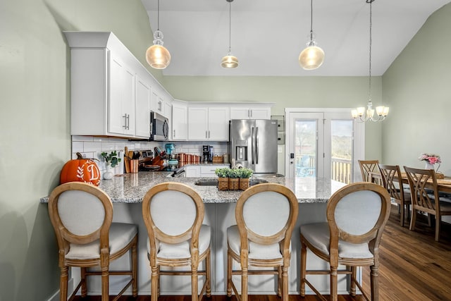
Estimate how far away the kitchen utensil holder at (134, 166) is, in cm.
312.1
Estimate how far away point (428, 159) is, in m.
3.490
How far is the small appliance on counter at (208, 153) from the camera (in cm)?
497.7
